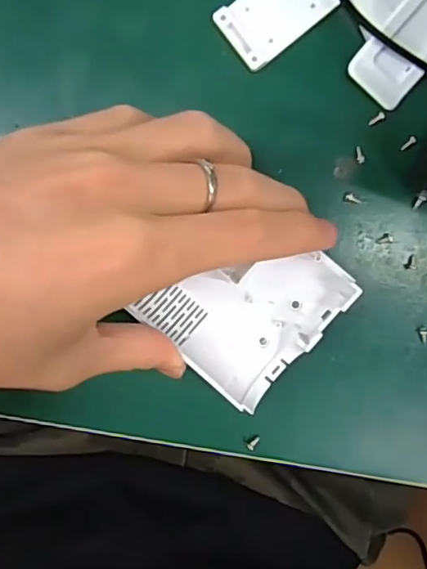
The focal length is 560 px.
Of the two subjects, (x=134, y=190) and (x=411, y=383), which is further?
(x=411, y=383)

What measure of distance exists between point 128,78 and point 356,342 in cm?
15.3

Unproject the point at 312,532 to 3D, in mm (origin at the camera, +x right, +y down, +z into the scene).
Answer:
(67, 166, 380)

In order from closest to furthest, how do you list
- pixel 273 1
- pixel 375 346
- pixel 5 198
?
pixel 5 198 < pixel 273 1 < pixel 375 346

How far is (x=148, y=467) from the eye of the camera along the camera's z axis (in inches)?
15.47

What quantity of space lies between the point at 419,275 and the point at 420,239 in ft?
0.053

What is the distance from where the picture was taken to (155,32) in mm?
234

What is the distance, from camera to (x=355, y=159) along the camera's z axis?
0.239 metres

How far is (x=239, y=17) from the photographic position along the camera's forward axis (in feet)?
0.746

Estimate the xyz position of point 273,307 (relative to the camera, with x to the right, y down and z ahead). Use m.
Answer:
(0.026, 0.010, 0.234)

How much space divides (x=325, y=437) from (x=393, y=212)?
0.106m

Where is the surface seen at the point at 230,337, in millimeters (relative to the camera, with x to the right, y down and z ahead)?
(7, 22, 237)

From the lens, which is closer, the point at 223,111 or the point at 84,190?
the point at 84,190

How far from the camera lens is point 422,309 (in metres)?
0.247

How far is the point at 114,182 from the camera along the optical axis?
16.0cm

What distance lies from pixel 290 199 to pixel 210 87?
7.4cm

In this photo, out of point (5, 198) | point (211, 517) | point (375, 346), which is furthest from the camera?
point (211, 517)

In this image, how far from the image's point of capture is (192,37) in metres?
0.233

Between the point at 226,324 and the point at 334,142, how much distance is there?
9.1cm

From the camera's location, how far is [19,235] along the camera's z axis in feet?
0.484

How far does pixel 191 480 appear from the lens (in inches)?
15.28

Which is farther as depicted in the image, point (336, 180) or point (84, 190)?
point (336, 180)

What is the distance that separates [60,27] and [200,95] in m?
0.066
